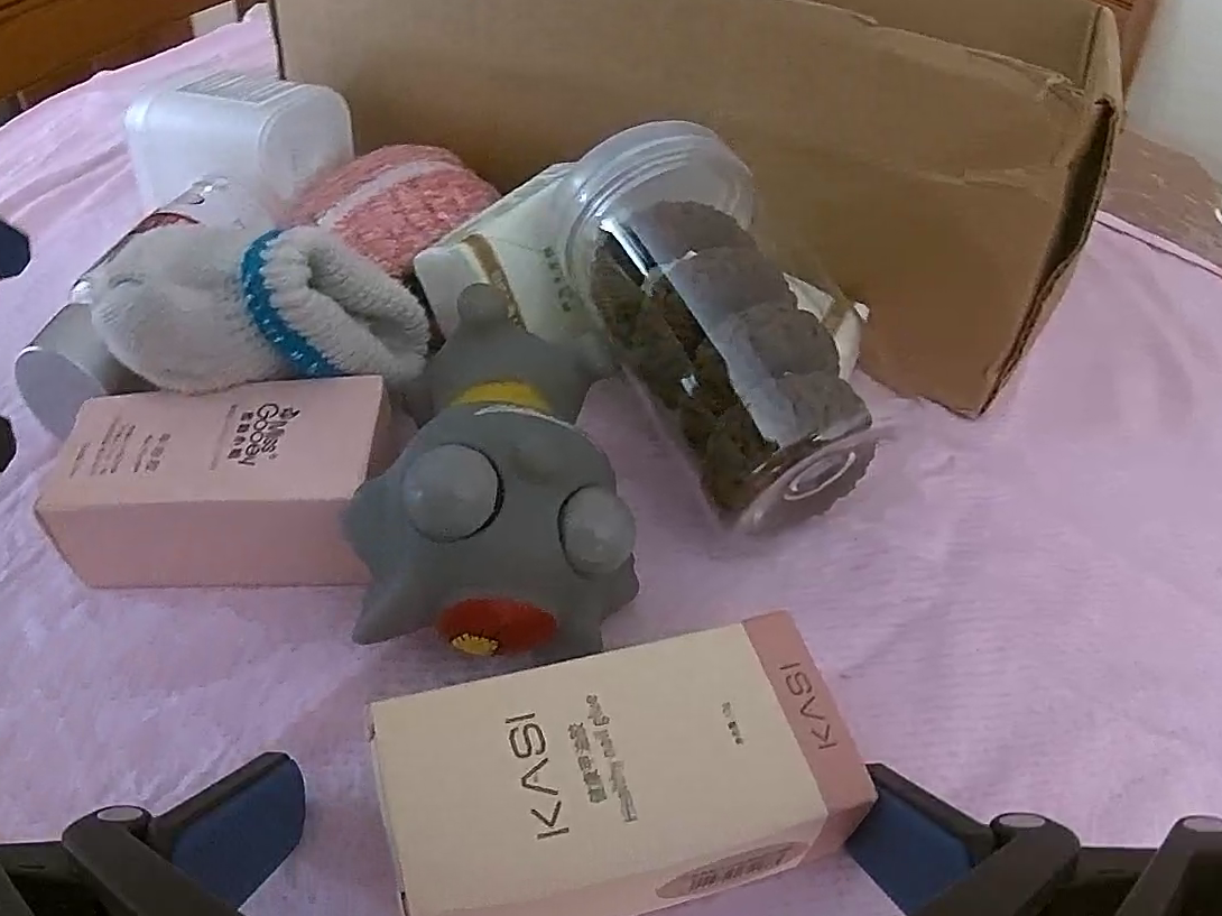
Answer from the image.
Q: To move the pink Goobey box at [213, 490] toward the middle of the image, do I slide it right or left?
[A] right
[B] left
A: [A]
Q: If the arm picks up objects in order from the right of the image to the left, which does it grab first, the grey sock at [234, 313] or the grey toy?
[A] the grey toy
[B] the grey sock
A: [A]
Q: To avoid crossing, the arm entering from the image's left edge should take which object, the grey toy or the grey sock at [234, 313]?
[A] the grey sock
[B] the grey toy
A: [A]
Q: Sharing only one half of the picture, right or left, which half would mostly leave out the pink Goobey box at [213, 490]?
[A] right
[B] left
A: [A]
